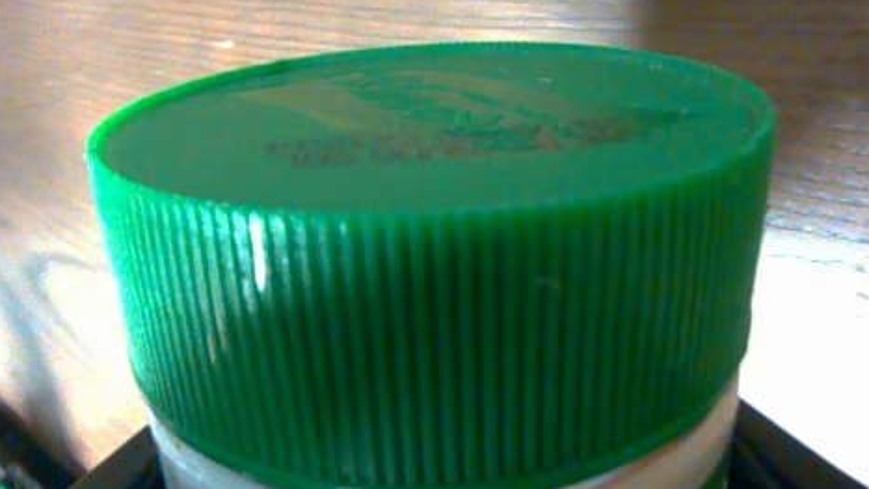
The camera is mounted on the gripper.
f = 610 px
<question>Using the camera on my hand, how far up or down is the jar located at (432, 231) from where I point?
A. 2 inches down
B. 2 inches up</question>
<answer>B</answer>
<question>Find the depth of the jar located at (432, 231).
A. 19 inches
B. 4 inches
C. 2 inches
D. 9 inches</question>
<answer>C</answer>
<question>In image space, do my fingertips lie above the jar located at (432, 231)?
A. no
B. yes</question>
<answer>A</answer>
